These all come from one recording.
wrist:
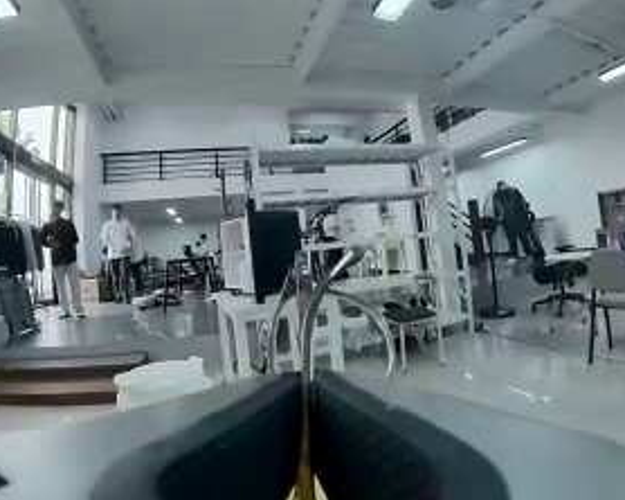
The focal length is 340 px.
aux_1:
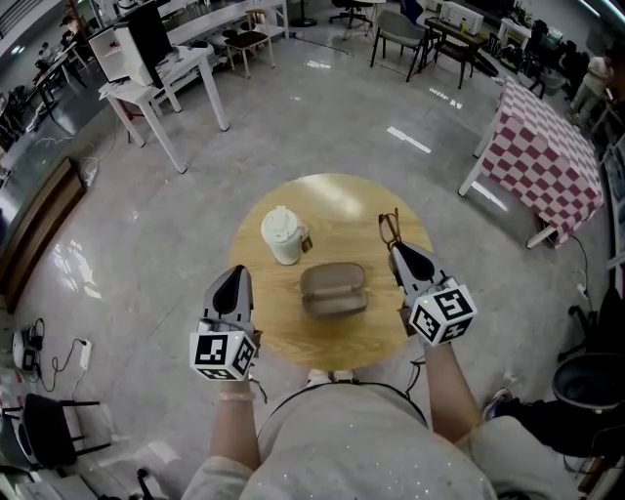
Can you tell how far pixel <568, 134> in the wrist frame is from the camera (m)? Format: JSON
{"value_m": 3.79}

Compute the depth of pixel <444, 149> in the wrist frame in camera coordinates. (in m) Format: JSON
{"value_m": 3.17}

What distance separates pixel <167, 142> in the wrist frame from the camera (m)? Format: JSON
{"value_m": 4.16}

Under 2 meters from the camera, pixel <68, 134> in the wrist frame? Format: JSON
{"value": false}

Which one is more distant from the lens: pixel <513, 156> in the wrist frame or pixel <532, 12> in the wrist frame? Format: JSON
{"value": "pixel <513, 156> in the wrist frame"}

